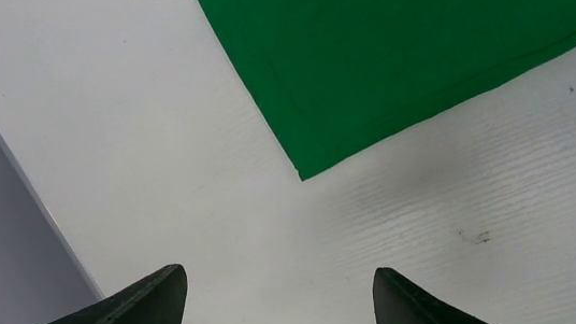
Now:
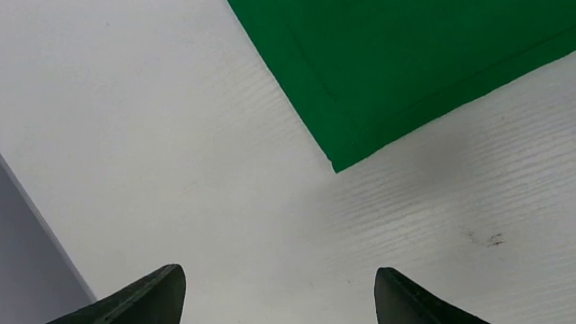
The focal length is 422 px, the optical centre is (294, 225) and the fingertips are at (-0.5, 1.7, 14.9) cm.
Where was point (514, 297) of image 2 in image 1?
[502, 291]
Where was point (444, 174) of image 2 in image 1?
[435, 177]
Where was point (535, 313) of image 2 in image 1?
[522, 306]
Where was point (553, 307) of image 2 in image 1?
[539, 300]
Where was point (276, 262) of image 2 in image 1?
[277, 262]
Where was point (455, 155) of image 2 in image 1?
[444, 159]
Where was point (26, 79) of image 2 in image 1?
[37, 89]
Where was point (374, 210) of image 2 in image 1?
[371, 211]
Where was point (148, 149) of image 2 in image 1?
[151, 157]
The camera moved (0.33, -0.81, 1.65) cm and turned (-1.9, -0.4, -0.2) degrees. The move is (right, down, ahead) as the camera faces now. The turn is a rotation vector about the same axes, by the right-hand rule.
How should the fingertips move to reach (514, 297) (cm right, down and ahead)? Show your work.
Same point in image 1: (502, 291)
Lens distortion: small
With the camera's turn undone = (502, 291) rotated by (1.9, 0.4, 0.2) degrees = (504, 278)
Disparity in y = 278 - 297 = -19 px
Pixels from centre = 278 - 225 = 53 px
Depth = (focal length × move down - pixels from centre × move ahead) / disparity = (422 × (-0.81) - 53 × 1.65) / (-19) = (-341.82 - 87.45) / (-19) = -429.27 / (-19) = 22.6 cm
Right of the camera = (x - centre x) × depth / focal length = (514 - 294) × 22.6 / 422 = 11.8 cm
Down from the camera = (y - centre y) × depth / focal length = (297 - 225) × 22.6 / 422 = 3.9 cm
Offset = (right, down, depth) - fingertips = (11.8, 3.9, 22.6) - (-0.5, 1.7, 14.9) = (12.3, 2.2, 7.7) cm
If I closed now, would that point be between the fingertips? no
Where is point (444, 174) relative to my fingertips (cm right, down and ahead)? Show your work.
Same point in image 1: (435, 177)
Lens distortion: small
With the camera's turn undone = (435, 177) rotated by (1.9, 0.4, 0.2) degrees = (439, 163)
Disparity in y = 163 - 174 = -11 px
Pixels from centre = 163 - 225 = -62 px
Depth = (focal length × move down - pixels from centre × move ahead) / disparity = (422 × (-0.81) - (-62) × 1.65) / (-11) = (-341.82 - (-102.3)) / (-11) = -239.52 / (-11) = 21.8 cm
Right of the camera = (x - centre x) × depth / focal length = (444 - 294) × 21.8 / 422 = 7.7 cm
Down from the camera = (y - centre y) × depth / focal length = (174 - 225) × 21.8 / 422 = -2.6 cm
Offset = (right, down, depth) - fingertips = (7.7, -2.6, 21.8) - (-0.5, 1.7, 14.9) = (8.2, -4.3, 6.9) cm
If I closed now, would that point be between the fingertips? no
